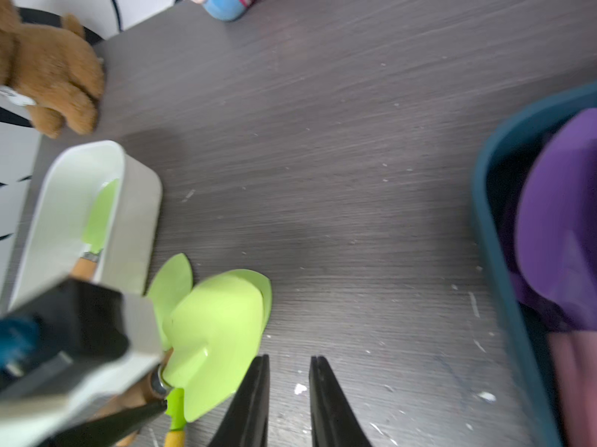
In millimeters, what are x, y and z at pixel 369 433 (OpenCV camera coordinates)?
(54, 151, 193)

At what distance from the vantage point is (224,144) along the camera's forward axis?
0.31m

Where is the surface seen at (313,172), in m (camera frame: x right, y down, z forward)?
(0.014, -0.049, 0.258)

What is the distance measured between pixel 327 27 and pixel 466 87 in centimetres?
16.8

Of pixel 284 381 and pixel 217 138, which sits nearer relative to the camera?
pixel 284 381

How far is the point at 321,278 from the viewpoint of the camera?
23.2cm

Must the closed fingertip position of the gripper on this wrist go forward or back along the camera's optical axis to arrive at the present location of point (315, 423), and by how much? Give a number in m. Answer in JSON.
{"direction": "back", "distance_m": 0.023}

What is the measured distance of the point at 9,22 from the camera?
1.139ft

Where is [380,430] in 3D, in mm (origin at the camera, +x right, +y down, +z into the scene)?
(62, 147, 191)

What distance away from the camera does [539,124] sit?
0.494 ft

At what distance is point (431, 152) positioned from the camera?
219mm

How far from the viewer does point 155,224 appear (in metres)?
0.32

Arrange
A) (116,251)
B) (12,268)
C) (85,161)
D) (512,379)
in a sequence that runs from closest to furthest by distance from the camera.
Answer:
(512,379), (116,251), (85,161), (12,268)

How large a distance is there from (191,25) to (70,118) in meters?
0.25

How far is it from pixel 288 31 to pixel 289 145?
14.8cm

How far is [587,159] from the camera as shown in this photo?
14.1cm

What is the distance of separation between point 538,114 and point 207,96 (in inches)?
13.60

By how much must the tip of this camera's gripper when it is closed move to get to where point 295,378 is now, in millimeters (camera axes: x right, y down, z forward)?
(-2, 77, 127)

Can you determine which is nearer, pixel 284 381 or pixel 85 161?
pixel 284 381

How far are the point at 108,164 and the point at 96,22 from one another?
364 millimetres

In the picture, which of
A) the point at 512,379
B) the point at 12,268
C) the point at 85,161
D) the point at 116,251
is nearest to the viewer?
the point at 512,379

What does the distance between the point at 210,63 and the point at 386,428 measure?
0.44 m

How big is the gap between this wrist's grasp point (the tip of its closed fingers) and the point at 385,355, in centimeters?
13.4

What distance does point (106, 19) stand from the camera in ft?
1.61

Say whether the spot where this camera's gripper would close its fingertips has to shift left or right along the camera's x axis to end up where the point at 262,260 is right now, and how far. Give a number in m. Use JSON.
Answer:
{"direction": "left", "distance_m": 0.036}

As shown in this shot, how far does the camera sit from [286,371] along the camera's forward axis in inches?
8.91

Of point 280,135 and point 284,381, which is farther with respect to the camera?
point 280,135
